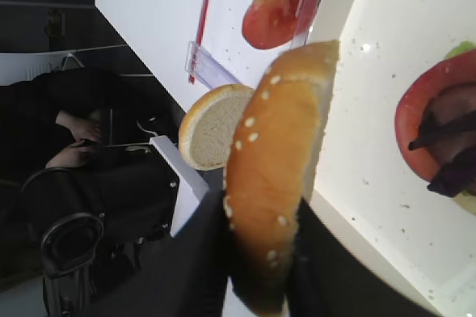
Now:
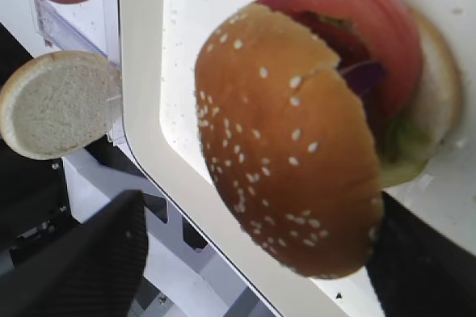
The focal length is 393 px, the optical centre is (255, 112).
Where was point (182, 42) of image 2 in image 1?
[342, 89]
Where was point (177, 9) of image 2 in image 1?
[345, 63]
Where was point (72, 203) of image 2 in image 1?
[174, 222]
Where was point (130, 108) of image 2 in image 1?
hidden
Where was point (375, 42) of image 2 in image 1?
out of view
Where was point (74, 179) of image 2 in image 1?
[186, 198]
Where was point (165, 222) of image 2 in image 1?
hidden
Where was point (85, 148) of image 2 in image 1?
[199, 173]
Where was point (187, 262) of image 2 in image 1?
hidden
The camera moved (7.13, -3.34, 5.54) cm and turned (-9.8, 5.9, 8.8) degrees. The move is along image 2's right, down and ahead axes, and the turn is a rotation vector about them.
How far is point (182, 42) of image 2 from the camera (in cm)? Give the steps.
Match in image 1: (342, 89)
Lens distortion: small
With the camera's turn undone = (342, 89) rotated by (9.8, -5.9, -8.8) degrees = (292, 11)
Parallax in x = 292 − 182 = 110 px
Pixels from centre = 292 − 255 = 37 px
Depth = (focal length × move right − pixels from centre × move ahead) / parallax = (393 × 7.13 − 37 × 5.54) / 110 = (2802.09 − 204.98) / 110 = 2597.11 / 110 = 23.6 cm
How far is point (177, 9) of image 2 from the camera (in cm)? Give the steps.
Match in image 1: (345, 63)
Lens distortion: small
With the camera's turn undone = (345, 63) rotated by (9.8, -5.9, -8.8) degrees = (292, -16)
Parallax in x = 292 − 177 = 115 px
Pixels from centre = 292 − 255 = 37 px
Depth = (focal length × move right − pixels from centre × move ahead) / parallax = (393 × 7.13 − 37 × 5.54) / 115 = (2802.09 − 204.98) / 115 = 2597.11 / 115 = 22.6 cm
